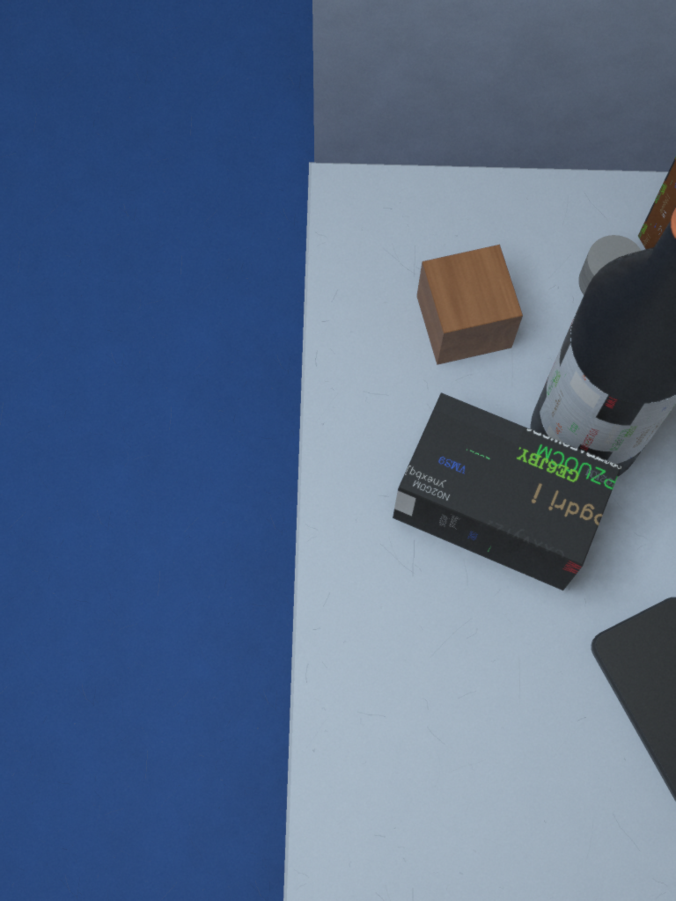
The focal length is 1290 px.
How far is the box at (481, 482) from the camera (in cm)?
78.2
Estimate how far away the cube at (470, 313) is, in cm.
91.4
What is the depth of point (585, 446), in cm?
79.9
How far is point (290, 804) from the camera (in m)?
0.79
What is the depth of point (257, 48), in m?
1.89
